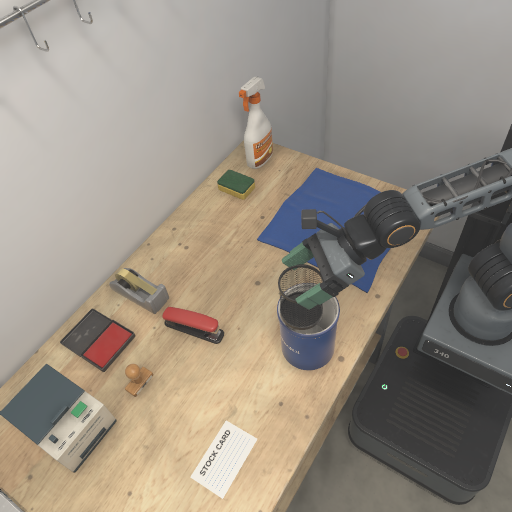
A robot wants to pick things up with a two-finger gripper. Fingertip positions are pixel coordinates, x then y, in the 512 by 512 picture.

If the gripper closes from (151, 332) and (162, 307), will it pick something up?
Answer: No

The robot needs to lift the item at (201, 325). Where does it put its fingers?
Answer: [[188, 338], [194, 310]]

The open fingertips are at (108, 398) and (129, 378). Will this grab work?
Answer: No

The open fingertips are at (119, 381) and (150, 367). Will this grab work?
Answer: Yes

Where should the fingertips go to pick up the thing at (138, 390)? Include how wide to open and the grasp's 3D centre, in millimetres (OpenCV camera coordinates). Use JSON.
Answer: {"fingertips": [[124, 384], [145, 365]], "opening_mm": 55, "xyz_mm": [-257, 252, 1031]}

